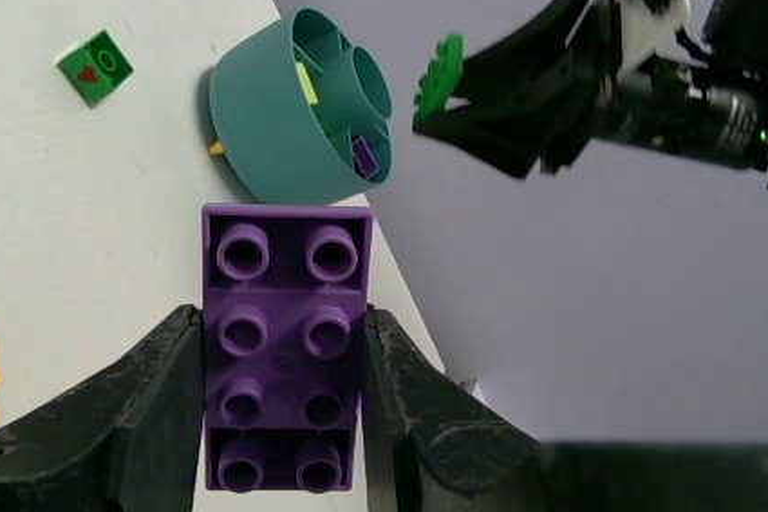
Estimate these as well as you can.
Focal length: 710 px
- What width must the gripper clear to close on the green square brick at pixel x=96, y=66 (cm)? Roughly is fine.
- 4cm
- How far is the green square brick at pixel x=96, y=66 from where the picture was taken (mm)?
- 427mm
